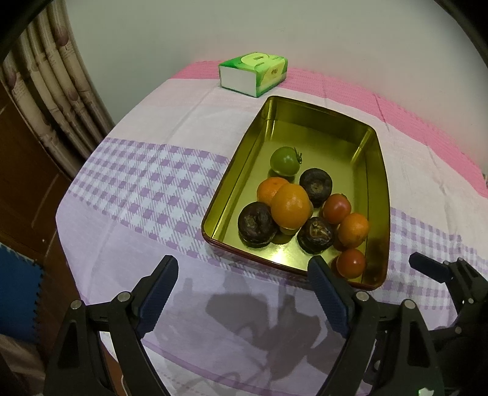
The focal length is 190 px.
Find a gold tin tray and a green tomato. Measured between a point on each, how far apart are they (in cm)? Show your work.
Gold tin tray: pixel (377, 171), depth ≈ 19.8 cm
Green tomato: pixel (285, 160), depth ≈ 20.9 cm
Offset in the image plane ≈ 12.7 cm
Depth offset = 20.9 − 19.8 = 1.1 cm
Straight-line distance = √(offset in the image plane² + depth offset²) = √(12.7² + 1.1²) = 12.7 cm
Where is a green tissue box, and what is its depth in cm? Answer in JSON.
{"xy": [254, 73], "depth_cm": 28.2}
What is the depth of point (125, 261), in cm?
18.3
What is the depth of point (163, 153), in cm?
25.8
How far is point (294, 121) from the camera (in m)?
0.272
